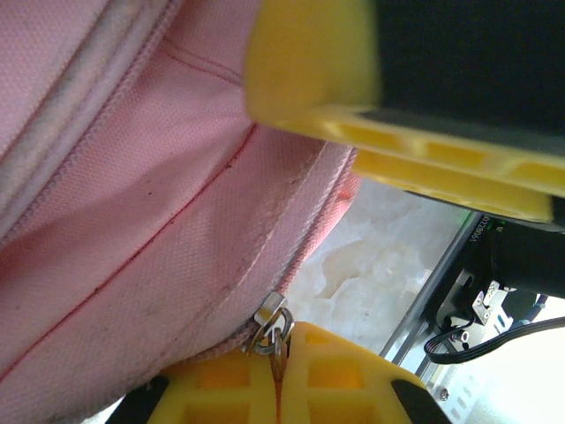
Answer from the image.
1. please estimate depth for the point at (282, 271)
[centimeters] Roughly is fine.
In camera coordinates, the point at (282, 271) has a depth of 7 cm.
2. what's the gap in depth from the point at (392, 316) to the point at (549, 377)
[centimeters] Roughly is fine.
Behind the point at (392, 316), at a greater camera distance, sits the point at (549, 377), by 13 cm.
3. Kindly provide the distance between the point at (282, 271) and the point at (133, 230). [centimeters] Roughly is fine.
The vector from the point at (282, 271) to the point at (133, 230) has a length of 3 cm.
4. I'm trying to tell which is farther from the camera, the point at (493, 270) or the point at (377, 316).
Between the point at (493, 270) and the point at (377, 316), the one lying at greater depth is the point at (493, 270).
5. Where along the depth axis is the point at (276, 287), counting from the camera (centimeters)? Roughly is fine.
The distance between the camera and the point at (276, 287) comes out to 7 cm.
6. The point at (133, 230) — depth (centimeters)? Roughly is fine.
The photo places the point at (133, 230) at a depth of 6 cm.
